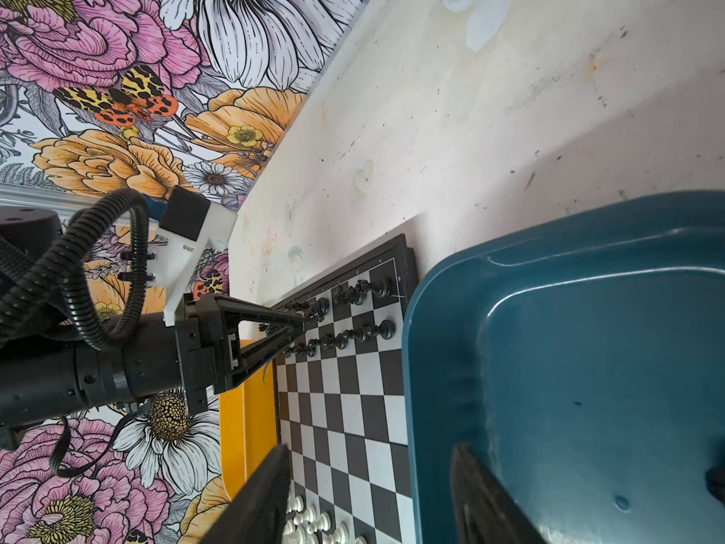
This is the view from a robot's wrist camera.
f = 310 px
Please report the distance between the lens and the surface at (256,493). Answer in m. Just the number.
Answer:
0.069
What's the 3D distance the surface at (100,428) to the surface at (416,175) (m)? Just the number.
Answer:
0.799
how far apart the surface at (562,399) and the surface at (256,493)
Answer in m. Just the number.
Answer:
0.169
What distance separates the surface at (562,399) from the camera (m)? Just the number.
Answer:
0.165
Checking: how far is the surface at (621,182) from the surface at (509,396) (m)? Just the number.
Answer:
0.128
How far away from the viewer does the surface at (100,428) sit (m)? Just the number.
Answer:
0.637
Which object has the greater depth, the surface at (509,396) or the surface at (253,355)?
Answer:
surface at (253,355)
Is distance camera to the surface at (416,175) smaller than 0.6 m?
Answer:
Yes
